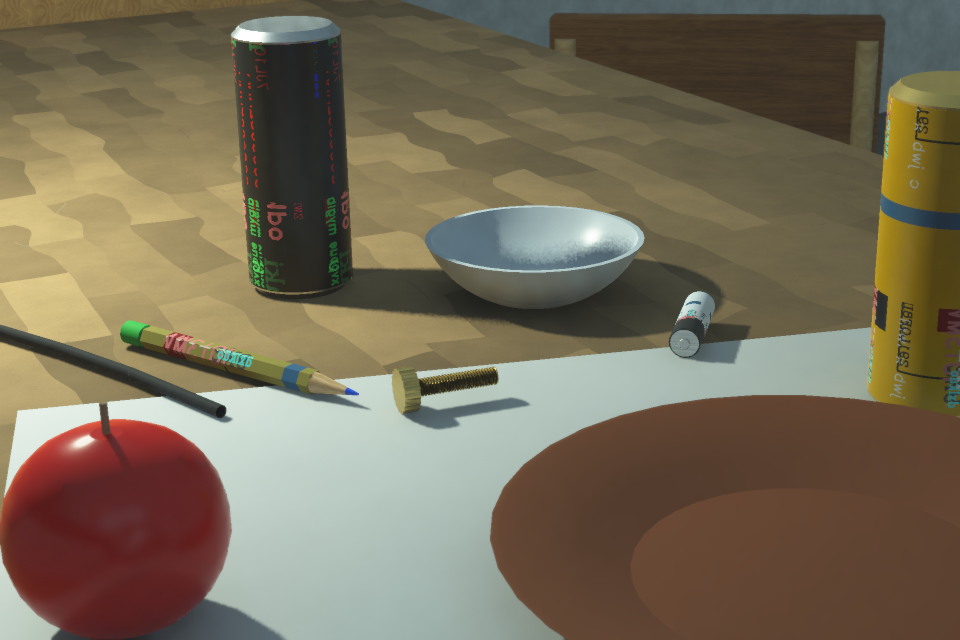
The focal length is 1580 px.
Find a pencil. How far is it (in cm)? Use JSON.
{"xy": [231, 359], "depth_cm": 69.5}
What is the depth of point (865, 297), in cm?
78.0
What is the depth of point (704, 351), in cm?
71.4
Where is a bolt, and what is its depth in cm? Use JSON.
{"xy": [417, 388], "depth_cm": 64.7}
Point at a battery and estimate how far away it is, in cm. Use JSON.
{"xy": [692, 325], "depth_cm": 70.6}
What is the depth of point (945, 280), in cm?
61.2
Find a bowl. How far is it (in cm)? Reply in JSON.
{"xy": [534, 250], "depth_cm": 82.8}
